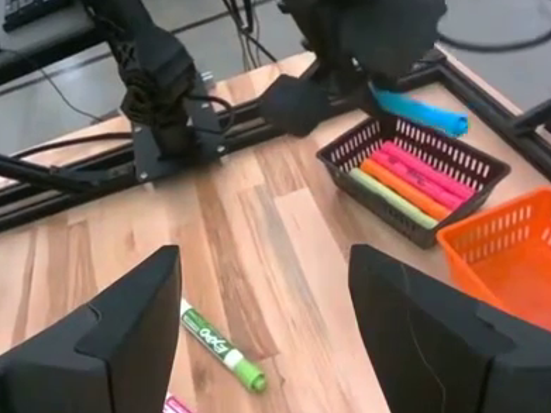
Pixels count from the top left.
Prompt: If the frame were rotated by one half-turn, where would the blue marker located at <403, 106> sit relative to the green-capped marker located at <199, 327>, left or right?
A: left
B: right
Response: A: left

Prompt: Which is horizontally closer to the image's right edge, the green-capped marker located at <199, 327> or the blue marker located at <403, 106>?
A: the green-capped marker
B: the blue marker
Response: B: the blue marker

